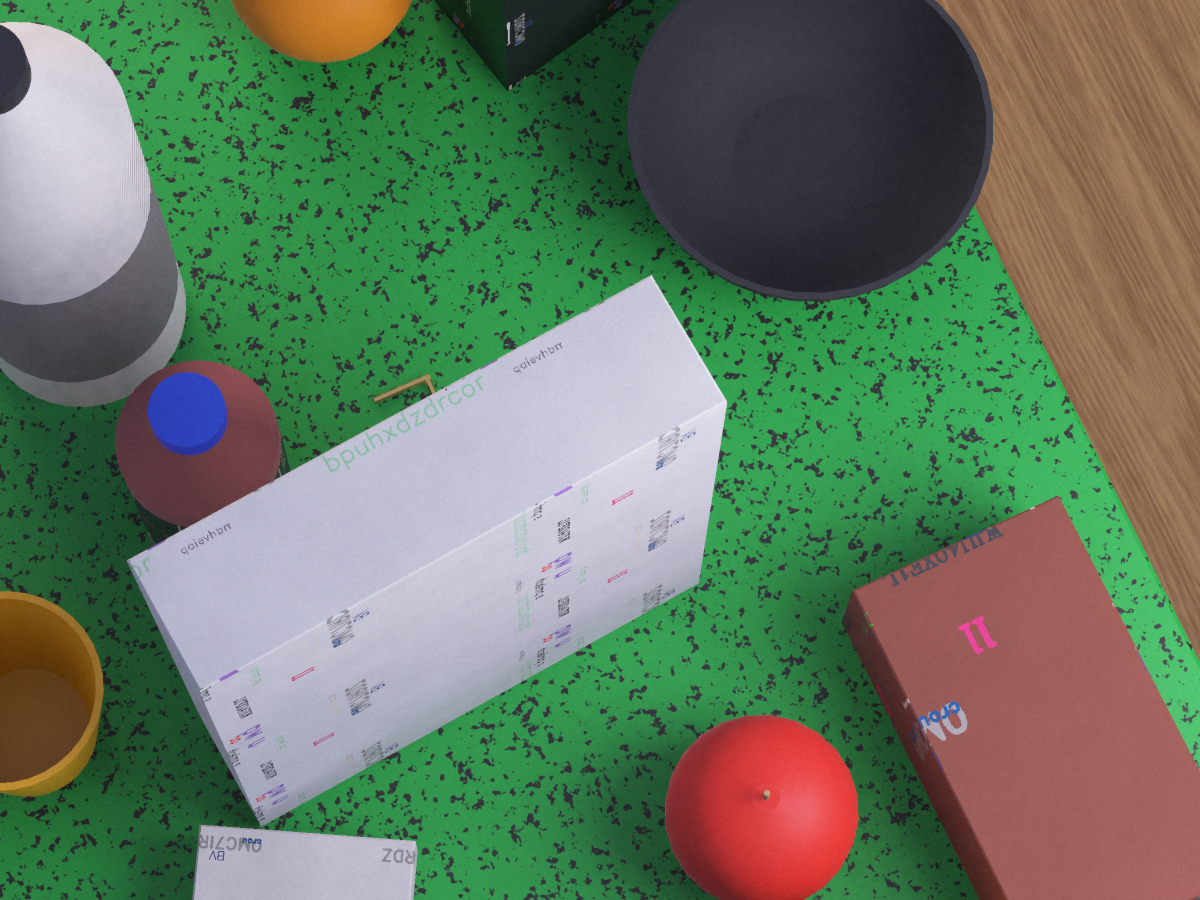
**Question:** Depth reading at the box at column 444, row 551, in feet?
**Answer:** From where the picture was taken, the box at column 444, row 551 is about 4.6 ft away.

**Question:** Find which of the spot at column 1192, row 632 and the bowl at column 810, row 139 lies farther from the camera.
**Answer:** Out of the spot at column 1192, row 632 and the bowl at column 810, row 139, the one further from the camera is the spot at column 1192, row 632.

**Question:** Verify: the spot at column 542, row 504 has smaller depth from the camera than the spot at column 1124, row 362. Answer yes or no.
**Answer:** Yes.

